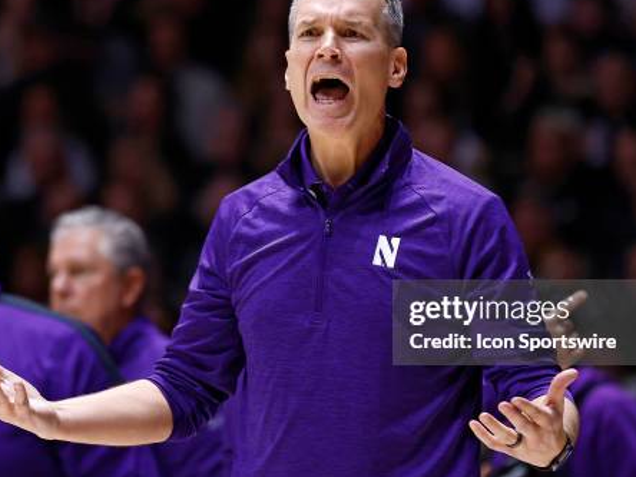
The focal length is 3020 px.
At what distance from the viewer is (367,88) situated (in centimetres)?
642

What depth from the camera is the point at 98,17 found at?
19273 mm

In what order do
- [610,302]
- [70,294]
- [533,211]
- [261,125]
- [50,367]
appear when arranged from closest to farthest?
[610,302], [50,367], [70,294], [533,211], [261,125]

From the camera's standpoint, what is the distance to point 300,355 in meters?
6.13

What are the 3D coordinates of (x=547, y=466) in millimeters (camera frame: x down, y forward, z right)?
(440, 5839, 444)

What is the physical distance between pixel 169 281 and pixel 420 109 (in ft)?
5.27

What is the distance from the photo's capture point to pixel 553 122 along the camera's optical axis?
15.2m

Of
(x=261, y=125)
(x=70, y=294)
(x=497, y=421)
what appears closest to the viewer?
(x=497, y=421)

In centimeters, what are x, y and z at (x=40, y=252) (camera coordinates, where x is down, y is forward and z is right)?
(7, 1551, -142)

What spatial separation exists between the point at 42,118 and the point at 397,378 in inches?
474

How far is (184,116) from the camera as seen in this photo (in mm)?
18027

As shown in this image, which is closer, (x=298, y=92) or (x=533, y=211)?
(x=298, y=92)

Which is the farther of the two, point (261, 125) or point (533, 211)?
point (261, 125)

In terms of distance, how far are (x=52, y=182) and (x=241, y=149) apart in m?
1.16

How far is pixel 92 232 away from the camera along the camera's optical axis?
36.4 feet

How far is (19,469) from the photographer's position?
8400mm

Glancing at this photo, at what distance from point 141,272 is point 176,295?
4.27 m

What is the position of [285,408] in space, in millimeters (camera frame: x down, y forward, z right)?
(345, 6119, -65)

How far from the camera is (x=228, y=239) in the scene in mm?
6570

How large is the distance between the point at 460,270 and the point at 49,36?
41.8ft

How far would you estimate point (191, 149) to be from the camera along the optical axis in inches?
703

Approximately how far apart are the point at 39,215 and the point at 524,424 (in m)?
11.4

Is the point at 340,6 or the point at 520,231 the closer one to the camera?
the point at 340,6
